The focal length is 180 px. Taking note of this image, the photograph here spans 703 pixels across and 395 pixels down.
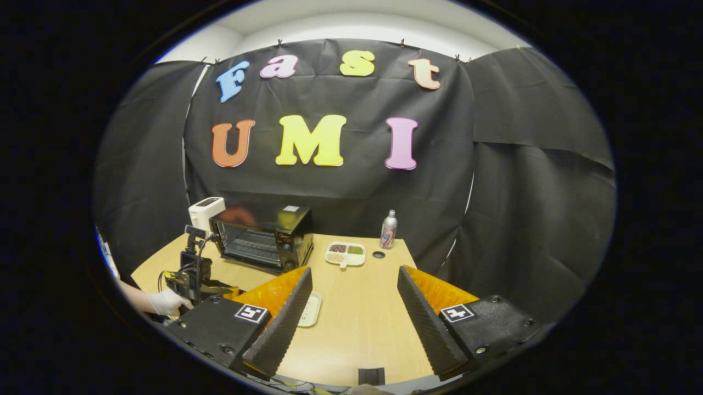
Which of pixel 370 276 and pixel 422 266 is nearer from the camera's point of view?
pixel 370 276

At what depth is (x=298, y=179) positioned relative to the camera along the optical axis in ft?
2.838

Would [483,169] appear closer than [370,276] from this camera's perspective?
No

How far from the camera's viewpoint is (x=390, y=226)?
72.1 cm

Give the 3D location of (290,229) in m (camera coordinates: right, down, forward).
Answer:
(-0.186, 0.094, 0.494)

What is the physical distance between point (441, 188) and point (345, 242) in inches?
23.46

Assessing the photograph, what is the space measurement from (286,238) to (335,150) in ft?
1.830

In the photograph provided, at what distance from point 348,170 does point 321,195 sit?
19.6 cm

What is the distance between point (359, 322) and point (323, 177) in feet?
2.389

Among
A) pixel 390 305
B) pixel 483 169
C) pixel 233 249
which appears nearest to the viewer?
pixel 390 305

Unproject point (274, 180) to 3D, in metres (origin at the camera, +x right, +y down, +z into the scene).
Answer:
(-0.419, -0.129, 0.860)

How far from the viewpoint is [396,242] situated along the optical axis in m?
0.799

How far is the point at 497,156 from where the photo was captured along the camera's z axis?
62.0 cm

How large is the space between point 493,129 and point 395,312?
3.353 feet

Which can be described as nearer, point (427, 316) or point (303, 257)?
point (427, 316)

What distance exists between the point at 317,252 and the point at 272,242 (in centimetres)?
19.3

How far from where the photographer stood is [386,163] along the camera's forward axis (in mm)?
840

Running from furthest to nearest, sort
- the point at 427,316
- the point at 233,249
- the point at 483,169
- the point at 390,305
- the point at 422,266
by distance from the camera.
the point at 422,266, the point at 483,169, the point at 233,249, the point at 390,305, the point at 427,316

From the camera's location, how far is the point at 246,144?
0.800 m

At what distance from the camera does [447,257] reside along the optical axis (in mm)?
977

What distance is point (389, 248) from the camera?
2.454 ft

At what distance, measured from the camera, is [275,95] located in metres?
0.749

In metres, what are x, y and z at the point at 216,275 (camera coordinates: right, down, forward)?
(-0.493, 0.303, 0.432)
